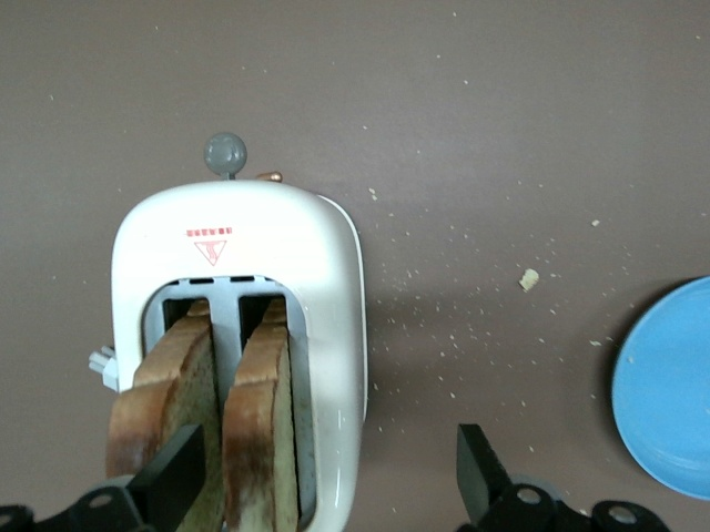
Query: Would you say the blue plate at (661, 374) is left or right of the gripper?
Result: right
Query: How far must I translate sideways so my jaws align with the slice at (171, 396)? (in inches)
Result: left: 2.6in
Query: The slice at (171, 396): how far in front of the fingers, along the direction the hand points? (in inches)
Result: ~0.5in
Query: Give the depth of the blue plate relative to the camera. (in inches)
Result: ~14.8in
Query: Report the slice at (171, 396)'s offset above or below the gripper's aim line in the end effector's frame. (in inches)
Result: up: 0.4in
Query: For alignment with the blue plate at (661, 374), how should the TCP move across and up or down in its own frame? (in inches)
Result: right: 10.9in / down: 1.9in
